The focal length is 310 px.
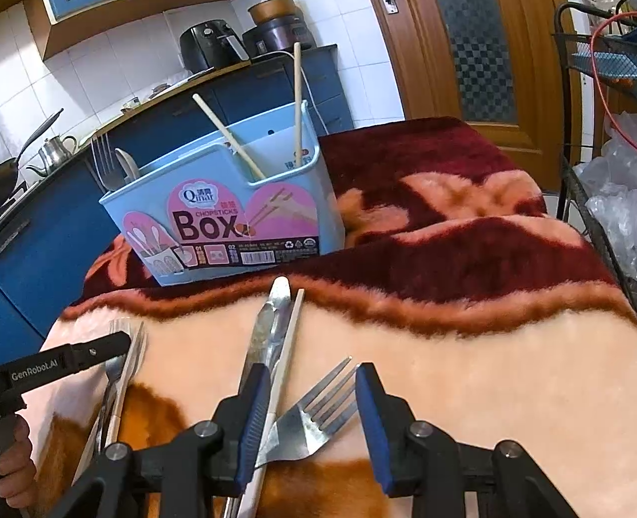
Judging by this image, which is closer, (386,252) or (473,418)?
(473,418)

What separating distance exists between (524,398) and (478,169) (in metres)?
0.23

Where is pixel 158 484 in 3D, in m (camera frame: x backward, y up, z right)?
(-0.055, -0.057, -0.042)

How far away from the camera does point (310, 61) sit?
3.931 feet

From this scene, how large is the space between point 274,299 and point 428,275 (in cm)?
9.9

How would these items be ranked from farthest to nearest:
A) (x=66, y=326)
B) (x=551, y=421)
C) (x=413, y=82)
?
(x=413, y=82)
(x=66, y=326)
(x=551, y=421)

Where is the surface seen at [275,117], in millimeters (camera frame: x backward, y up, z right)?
(-225, 113, -33)

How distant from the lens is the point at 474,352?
0.426 ft

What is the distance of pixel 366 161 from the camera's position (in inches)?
13.67

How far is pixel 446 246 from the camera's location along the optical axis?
7.48 inches

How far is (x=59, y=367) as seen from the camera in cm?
12.3

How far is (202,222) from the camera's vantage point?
21.7 centimetres

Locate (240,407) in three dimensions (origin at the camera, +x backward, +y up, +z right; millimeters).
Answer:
(-84, -45, -24)

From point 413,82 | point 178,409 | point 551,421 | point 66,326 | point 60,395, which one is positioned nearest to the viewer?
point 551,421

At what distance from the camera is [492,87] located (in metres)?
1.00

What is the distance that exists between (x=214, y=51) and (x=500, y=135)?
1251mm

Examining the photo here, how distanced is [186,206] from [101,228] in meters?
0.65

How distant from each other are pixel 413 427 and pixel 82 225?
838 millimetres

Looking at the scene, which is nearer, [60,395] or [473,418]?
[473,418]

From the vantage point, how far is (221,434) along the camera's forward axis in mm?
70

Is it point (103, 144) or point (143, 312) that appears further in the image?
point (103, 144)

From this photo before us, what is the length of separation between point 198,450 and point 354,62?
5.334 feet

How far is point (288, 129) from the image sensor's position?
228 millimetres
